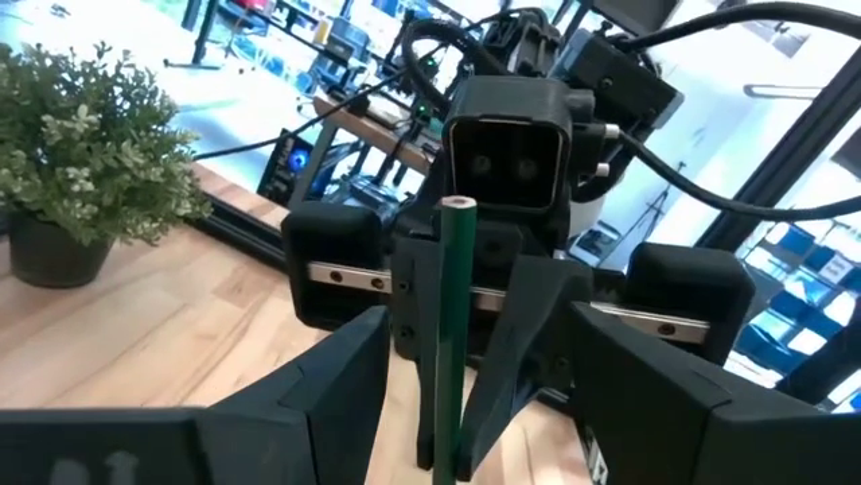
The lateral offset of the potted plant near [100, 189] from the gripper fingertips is 27.1 centimeters left.
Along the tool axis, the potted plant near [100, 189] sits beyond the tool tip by 23.4 centimeters.
